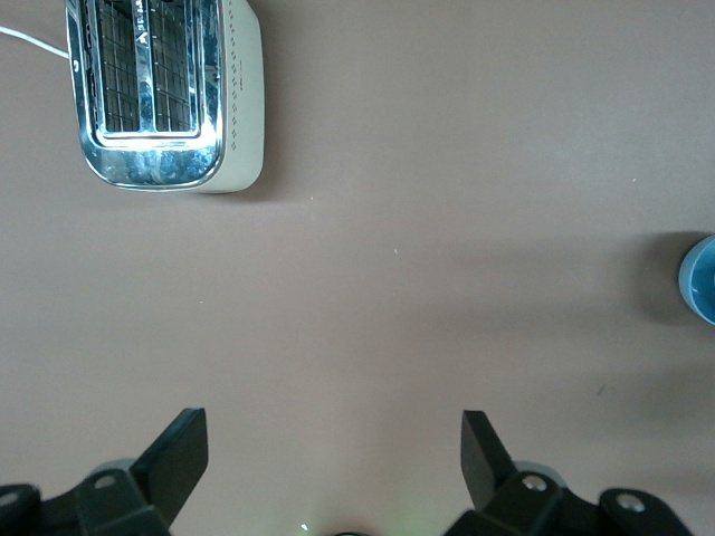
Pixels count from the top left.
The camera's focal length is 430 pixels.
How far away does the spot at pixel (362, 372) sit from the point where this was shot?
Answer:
About 0.652 metres.
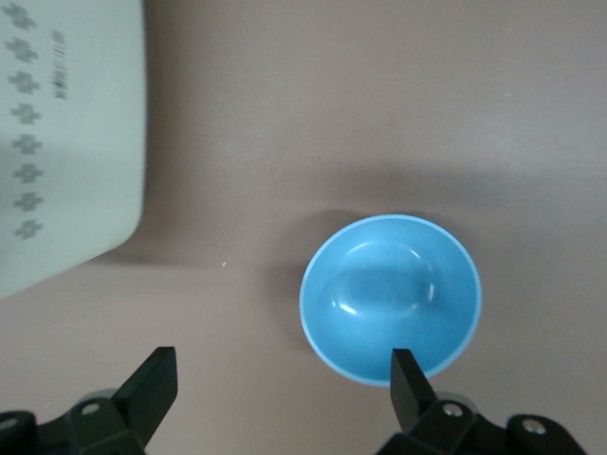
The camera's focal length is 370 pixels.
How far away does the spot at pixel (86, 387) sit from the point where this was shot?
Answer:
About 0.347 metres.
